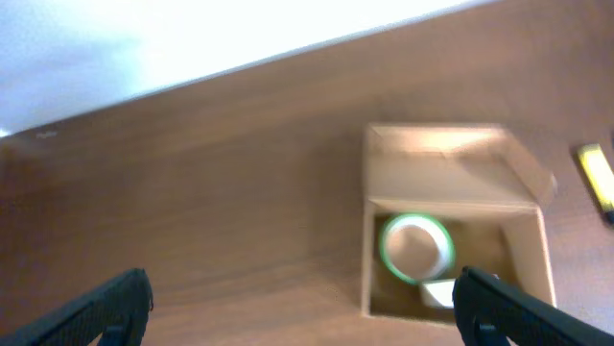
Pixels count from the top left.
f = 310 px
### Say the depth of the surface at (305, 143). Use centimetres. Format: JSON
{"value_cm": 53.2}

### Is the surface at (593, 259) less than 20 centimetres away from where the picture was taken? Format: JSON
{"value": false}

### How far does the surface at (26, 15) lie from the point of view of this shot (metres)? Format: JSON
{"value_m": 0.445}

